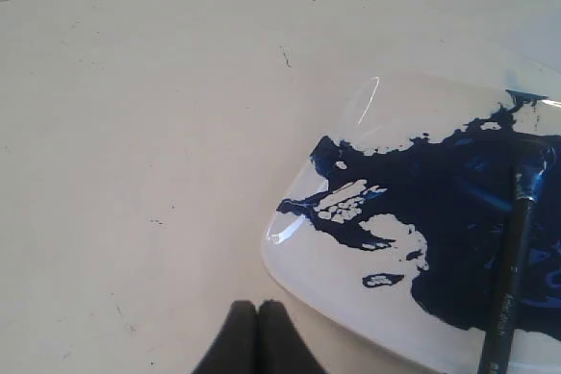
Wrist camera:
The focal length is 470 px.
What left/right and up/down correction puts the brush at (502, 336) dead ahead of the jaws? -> right by 0.122 m, down by 0.070 m
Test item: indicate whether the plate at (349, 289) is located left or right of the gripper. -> right
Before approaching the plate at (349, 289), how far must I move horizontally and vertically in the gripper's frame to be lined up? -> right by 0.054 m, down by 0.065 m
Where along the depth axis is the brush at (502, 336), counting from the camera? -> ~0.236 m
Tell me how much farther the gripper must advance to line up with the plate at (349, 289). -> ~0.135 m
